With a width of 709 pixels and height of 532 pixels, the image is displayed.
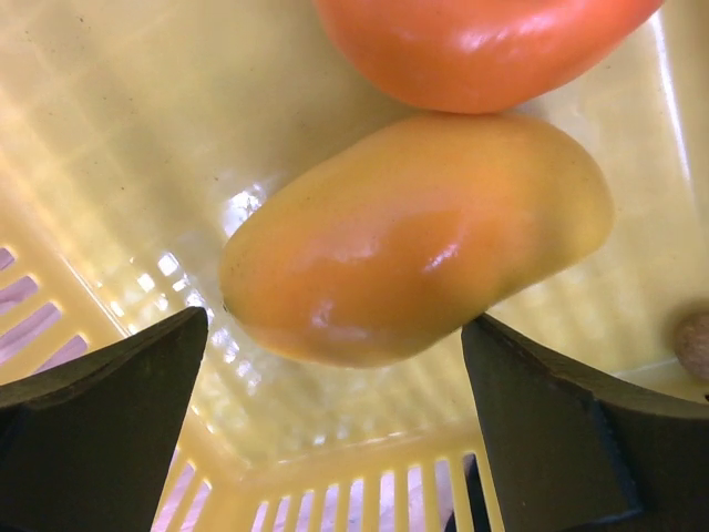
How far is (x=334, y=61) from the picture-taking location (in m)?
0.144

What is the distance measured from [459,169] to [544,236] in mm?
30

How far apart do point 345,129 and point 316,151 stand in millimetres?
13

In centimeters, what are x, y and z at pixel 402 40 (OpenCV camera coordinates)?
(1.2, -5.1, 9.7)

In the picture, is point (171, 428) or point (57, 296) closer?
point (171, 428)

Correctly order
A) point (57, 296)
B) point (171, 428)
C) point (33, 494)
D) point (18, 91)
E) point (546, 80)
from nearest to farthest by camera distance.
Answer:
point (33, 494), point (546, 80), point (171, 428), point (18, 91), point (57, 296)

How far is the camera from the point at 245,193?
0.168 metres

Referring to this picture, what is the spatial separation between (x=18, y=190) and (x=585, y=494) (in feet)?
0.716

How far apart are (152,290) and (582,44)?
182 mm

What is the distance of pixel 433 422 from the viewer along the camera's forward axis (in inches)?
8.20

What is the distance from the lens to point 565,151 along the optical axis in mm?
118

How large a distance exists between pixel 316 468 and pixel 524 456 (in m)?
0.153

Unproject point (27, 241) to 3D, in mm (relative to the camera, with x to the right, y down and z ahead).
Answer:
(-137, -9, 180)

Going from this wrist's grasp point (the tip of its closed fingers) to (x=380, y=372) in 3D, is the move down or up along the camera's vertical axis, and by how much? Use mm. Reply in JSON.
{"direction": "down", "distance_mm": 31}

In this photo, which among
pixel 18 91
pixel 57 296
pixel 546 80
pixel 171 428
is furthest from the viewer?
pixel 57 296

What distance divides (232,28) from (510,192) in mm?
106

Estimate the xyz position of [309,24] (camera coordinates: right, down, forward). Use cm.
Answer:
(-1.4, -7.8, 14.0)

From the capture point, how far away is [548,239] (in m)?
0.117

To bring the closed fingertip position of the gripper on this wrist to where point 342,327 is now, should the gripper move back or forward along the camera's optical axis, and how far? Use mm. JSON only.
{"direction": "back", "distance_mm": 33}

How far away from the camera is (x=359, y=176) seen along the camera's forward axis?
115 millimetres

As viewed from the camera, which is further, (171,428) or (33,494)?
(171,428)

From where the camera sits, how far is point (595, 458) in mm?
70

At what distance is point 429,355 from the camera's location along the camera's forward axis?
7.57 inches

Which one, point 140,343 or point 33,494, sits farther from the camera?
point 140,343

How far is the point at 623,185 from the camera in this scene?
0.497 feet

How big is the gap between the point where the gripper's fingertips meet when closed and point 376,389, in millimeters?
70

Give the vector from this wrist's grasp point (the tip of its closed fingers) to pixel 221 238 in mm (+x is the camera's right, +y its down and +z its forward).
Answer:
(-47, -30, 29)
